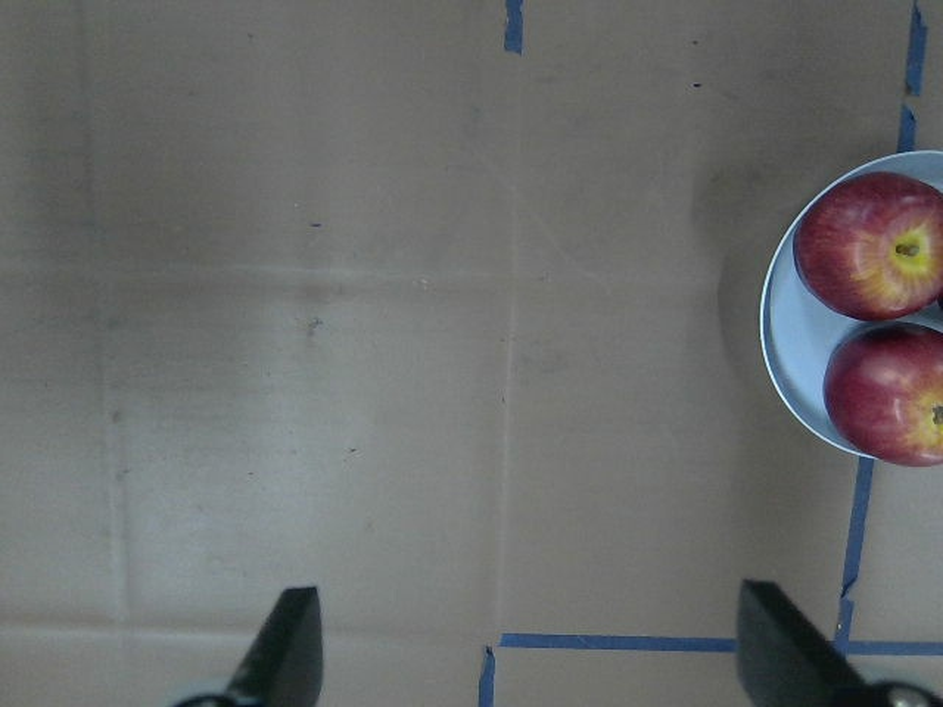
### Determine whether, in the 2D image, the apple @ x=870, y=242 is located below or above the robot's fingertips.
Above.

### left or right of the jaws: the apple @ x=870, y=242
Right.

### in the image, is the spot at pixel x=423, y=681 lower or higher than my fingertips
Lower.

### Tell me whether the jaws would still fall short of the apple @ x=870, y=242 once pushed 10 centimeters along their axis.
Yes.

